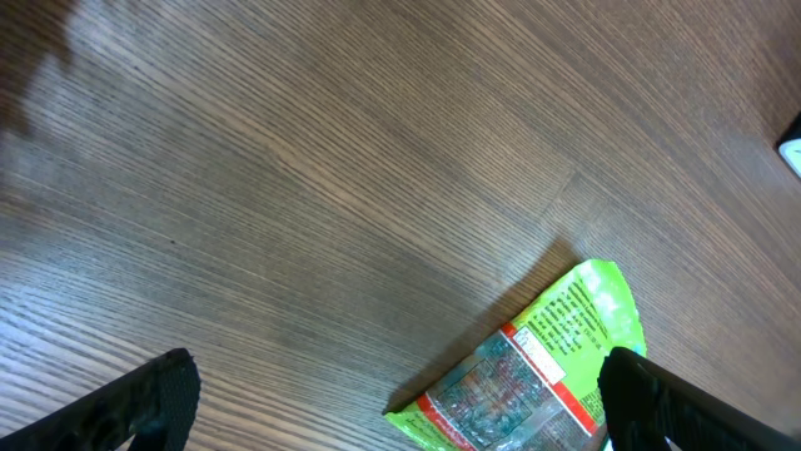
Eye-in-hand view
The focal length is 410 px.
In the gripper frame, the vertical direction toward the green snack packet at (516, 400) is down.
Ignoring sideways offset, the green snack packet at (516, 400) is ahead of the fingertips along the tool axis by 0.123 metres.
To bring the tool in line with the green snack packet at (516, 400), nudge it right.
